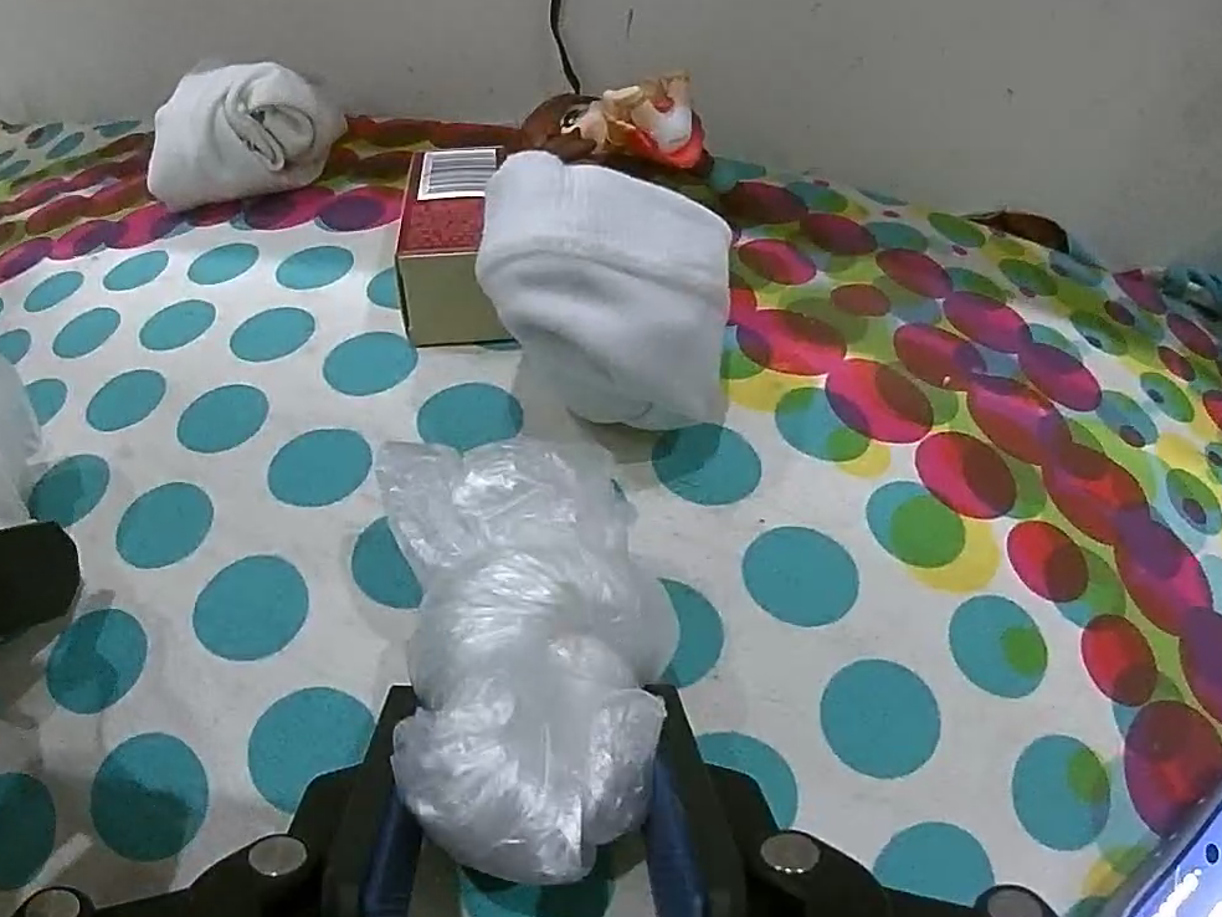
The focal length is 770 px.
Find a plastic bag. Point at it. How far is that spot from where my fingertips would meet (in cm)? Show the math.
Where the fingertips would meet: at (538, 727), depth ≈ 12.9 cm
Plastic bag: at (522, 762), depth ≈ 9.2 cm
Ahead = object depth - fingertip depth = 9.2 - 12.9 = -3.7 cm
Right of the fingertips ≈ -0.2 cm
Down from the fingertips ≈ -0.6 cm
Total distance = sqrt(ahead^2 + right^2 + down^2) = sqrt((-3.7)^2 + (-0.2)^2 + (-0.6)^2) = 3.8 cm
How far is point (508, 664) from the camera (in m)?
0.101
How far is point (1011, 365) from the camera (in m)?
0.190
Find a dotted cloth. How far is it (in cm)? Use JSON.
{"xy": [999, 554], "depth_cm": 14.8}
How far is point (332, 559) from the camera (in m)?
0.152
